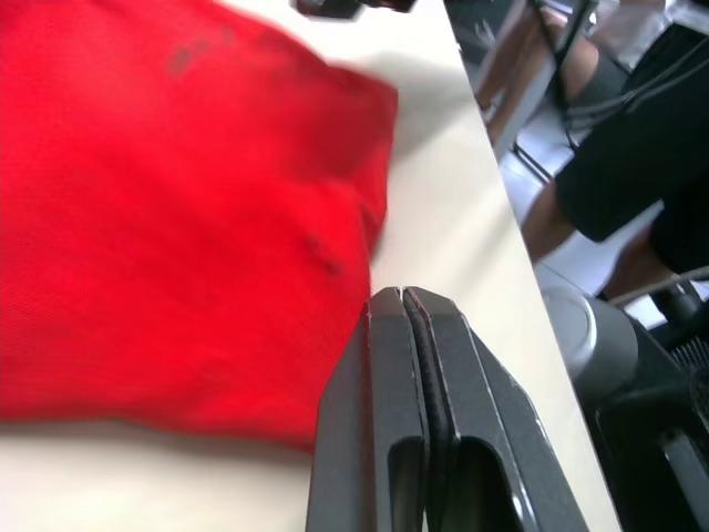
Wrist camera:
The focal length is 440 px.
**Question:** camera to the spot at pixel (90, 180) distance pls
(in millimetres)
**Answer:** That's 117 millimetres.

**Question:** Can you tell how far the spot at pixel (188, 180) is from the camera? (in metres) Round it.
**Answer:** Maybe 0.13 metres.

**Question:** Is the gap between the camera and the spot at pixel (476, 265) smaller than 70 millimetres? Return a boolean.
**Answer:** False

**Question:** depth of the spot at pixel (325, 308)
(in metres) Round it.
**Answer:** The spot at pixel (325, 308) sits about 0.11 metres away.

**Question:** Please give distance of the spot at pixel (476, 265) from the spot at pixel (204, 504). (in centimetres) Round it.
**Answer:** 12 centimetres

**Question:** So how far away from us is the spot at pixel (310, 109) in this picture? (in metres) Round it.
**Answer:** Somewhere near 0.18 metres.

